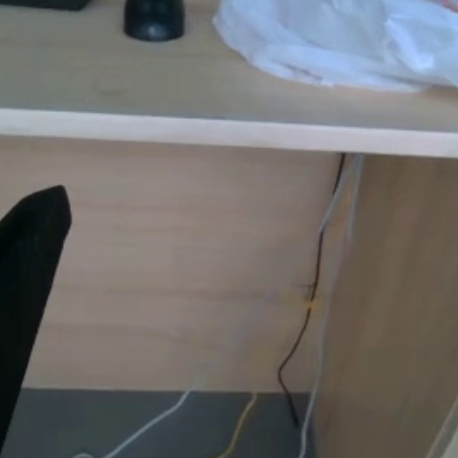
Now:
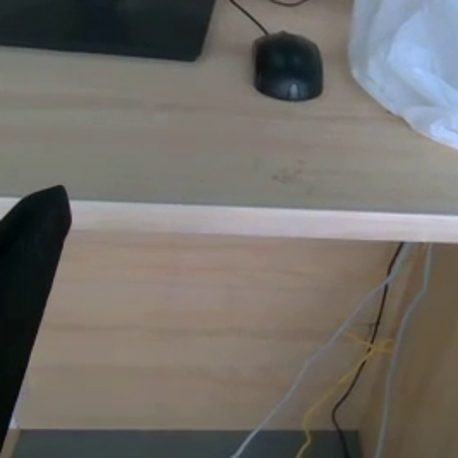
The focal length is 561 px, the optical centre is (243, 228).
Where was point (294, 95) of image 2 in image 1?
[152, 35]
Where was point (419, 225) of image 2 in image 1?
[215, 130]
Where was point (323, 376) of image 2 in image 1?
[266, 336]
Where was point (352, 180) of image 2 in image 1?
[170, 97]
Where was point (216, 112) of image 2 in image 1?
[79, 48]
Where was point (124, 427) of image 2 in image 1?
[82, 386]
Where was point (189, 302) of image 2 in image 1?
[135, 262]
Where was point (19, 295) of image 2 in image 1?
on the gripper
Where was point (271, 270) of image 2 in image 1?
[210, 230]
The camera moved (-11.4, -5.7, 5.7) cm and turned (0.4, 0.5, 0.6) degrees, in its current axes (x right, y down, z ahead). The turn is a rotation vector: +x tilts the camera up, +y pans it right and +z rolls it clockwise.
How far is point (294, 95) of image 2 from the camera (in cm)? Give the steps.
In image 1: (152, 35)
Lens distortion: small
Without the rotation = (152, 35) rotated by (-0.4, -0.5, -0.6) degrees = (145, 40)
Disparity in x = 145 - 294 = -149 px
Pixels from centre = 145 - 243 = -98 px
Depth = (focal length × move right - pixels from centre × move ahead) / disparity = (561 × (-11.4) - (-98) × 5.7) / (-149) = (-6395.4 - (-558.6)) / (-149) = -5836.8 / (-149) = 39.2 cm
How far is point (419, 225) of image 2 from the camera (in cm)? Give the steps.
In image 1: (215, 130)
Lens distortion: small
Without the rotation = (215, 130) rotated by (-0.4, -0.5, -0.6) degrees = (209, 134)
Disparity in x = 209 - 419 = -210 px
Pixels from centre = 209 - 243 = -34 px
Depth = (focal length × move right - pixels from centre × move ahead) / disparity = (561 × (-11.4) - (-34) × 5.7) / (-210) = (-6395.4 - (-193.8)) / (-210) = -6201.6 / (-210) = 29.5 cm
